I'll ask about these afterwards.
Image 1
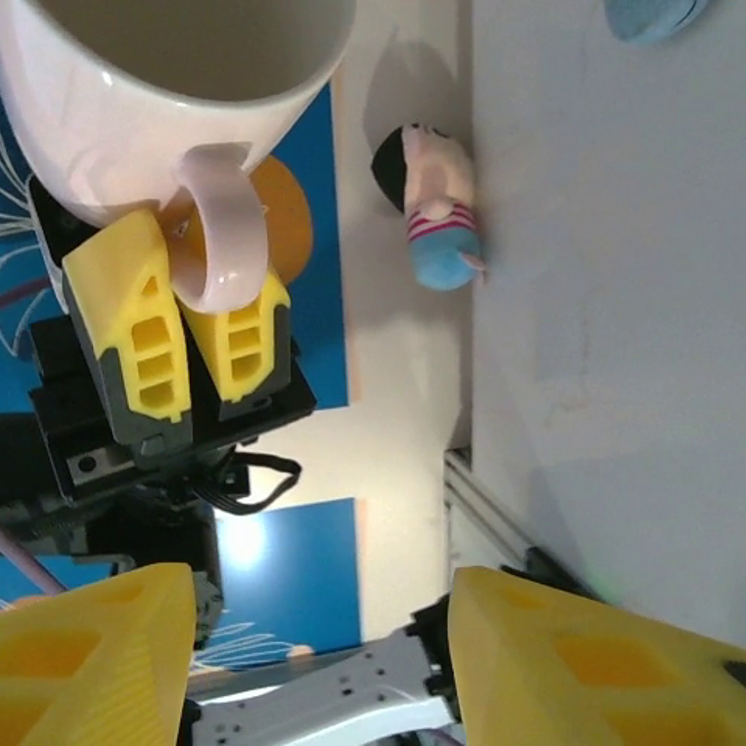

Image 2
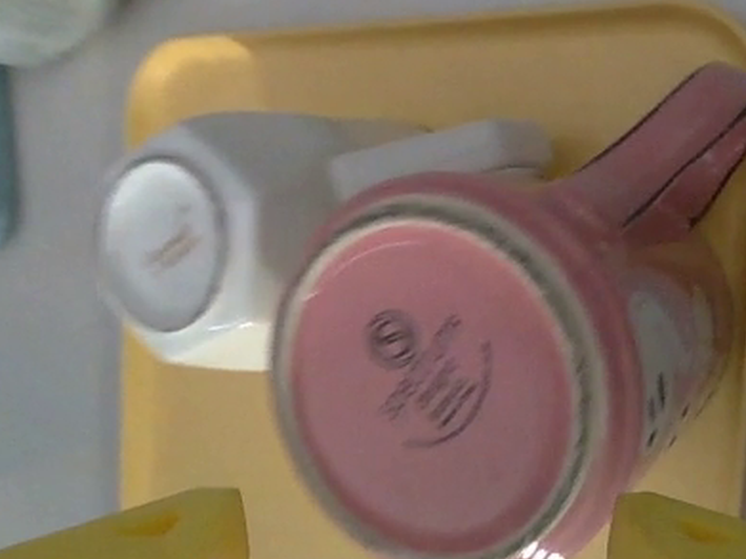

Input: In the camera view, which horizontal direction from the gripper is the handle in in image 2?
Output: Right
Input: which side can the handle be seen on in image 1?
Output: Left
